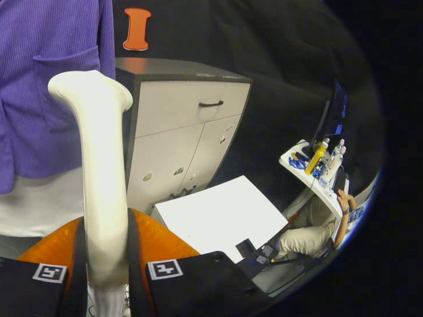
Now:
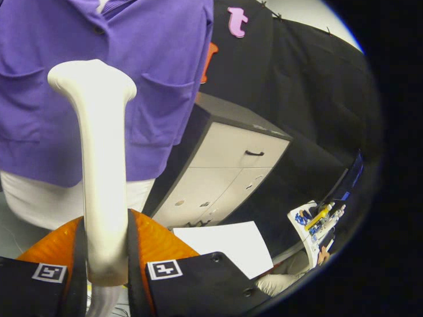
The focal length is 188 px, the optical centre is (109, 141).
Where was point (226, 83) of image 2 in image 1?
[170, 44]
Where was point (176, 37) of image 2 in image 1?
[60, 7]
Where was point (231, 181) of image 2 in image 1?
[198, 139]
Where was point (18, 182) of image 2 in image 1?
out of view
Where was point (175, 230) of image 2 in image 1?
[159, 206]
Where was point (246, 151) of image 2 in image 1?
[199, 104]
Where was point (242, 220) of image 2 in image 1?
[231, 175]
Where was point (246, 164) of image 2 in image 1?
[206, 117]
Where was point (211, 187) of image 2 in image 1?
[176, 153]
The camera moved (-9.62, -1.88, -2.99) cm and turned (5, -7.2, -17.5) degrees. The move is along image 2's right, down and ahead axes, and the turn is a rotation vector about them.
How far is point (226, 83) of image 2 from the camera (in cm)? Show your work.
In image 1: (170, 44)
Lens distortion: too large to triangulate
Depth ≈ 105.2 cm
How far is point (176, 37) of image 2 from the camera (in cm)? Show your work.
In image 1: (60, 7)
Lens distortion: too large to triangulate
Depth ≈ 27.6 cm
